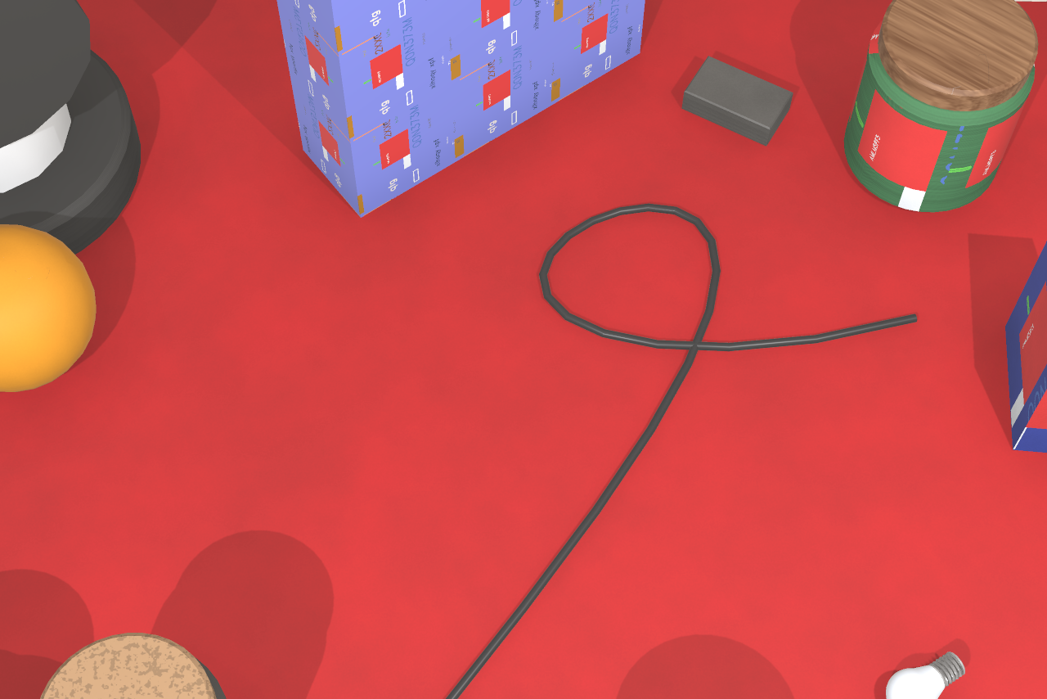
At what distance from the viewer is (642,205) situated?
0.860 m

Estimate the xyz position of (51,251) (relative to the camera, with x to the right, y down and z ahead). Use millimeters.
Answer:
(-217, -45, 773)

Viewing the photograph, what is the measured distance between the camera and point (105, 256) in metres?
0.847

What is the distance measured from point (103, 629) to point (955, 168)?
459mm

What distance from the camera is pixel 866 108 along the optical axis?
0.830 m

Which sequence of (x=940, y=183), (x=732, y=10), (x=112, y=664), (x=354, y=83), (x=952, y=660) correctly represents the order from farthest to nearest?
(x=732, y=10) > (x=940, y=183) > (x=354, y=83) > (x=952, y=660) > (x=112, y=664)

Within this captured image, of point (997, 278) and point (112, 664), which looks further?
point (997, 278)

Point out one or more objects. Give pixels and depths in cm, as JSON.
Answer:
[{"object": "jar", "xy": [940, 100], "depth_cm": 78.8}, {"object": "bulb", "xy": [925, 678], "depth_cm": 71.7}]

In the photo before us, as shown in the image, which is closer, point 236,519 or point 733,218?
point 236,519

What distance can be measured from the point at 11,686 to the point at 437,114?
33.5cm

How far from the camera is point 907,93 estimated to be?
2.622 ft

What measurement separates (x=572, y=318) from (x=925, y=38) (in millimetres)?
214

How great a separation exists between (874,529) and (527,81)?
0.287 metres

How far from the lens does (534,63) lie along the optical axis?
2.810 ft

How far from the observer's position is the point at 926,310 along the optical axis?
2.736 ft

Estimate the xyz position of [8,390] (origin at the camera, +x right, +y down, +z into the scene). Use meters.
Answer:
(-0.239, 0.019, 0.780)

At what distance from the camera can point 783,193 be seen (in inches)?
34.23

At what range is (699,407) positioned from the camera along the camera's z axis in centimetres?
80.6
